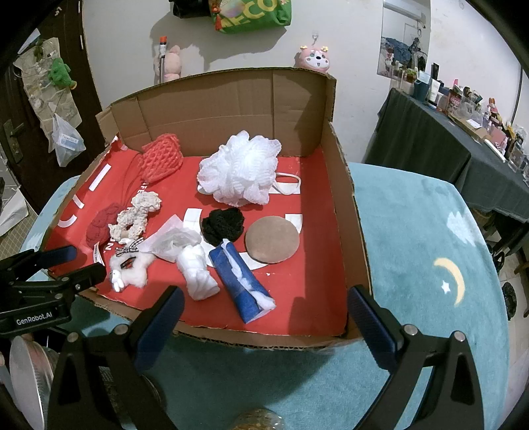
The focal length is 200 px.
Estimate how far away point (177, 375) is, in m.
0.127
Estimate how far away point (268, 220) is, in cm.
21.0
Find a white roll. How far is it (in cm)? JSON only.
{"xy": [196, 275], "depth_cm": 16.3}
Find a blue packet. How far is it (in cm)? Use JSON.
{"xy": [241, 281], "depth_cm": 16.3}
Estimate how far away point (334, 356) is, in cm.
13.7
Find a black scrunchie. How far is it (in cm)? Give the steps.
Pixel: (223, 225)
Opposite edges: (218, 209), (226, 239)
Size in the image = sqrt((226 - 218)^2 + (239 - 209)^2) = 31 px
Real size ≈ 2.9 cm
Distance from the camera = focal length * real size / size in the image = 200 * 2.9 / 31 = 18.7 cm
